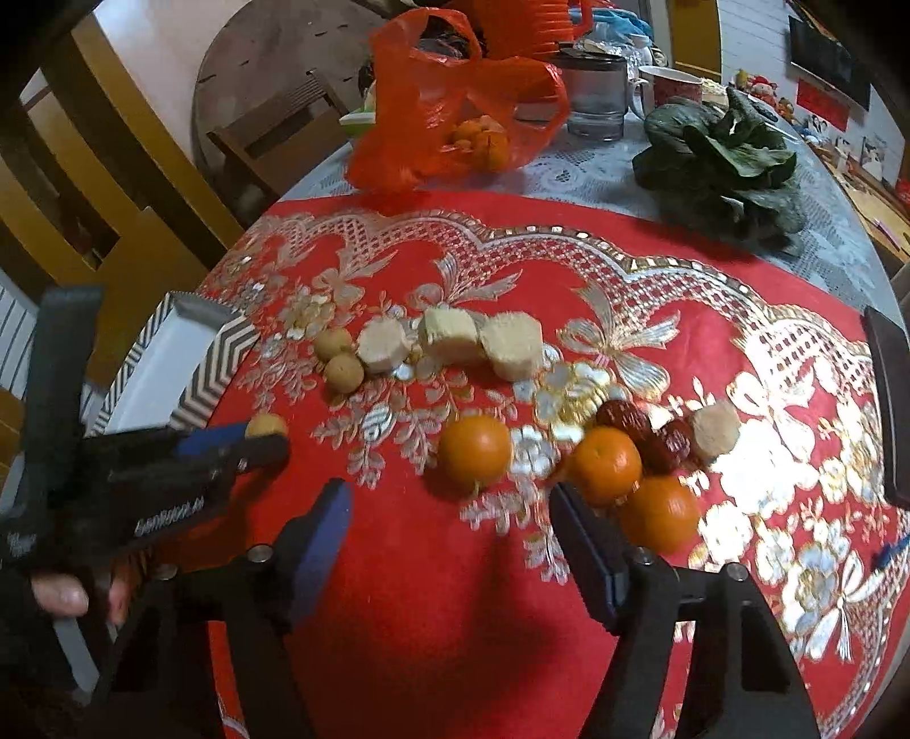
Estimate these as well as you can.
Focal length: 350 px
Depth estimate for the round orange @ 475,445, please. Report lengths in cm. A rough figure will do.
I'd say 14 cm.
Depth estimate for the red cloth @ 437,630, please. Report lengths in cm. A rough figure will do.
I'd say 13 cm.
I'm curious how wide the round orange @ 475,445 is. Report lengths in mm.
32 mm
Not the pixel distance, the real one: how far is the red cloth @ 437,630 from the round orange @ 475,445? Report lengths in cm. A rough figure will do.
Just about 9 cm.
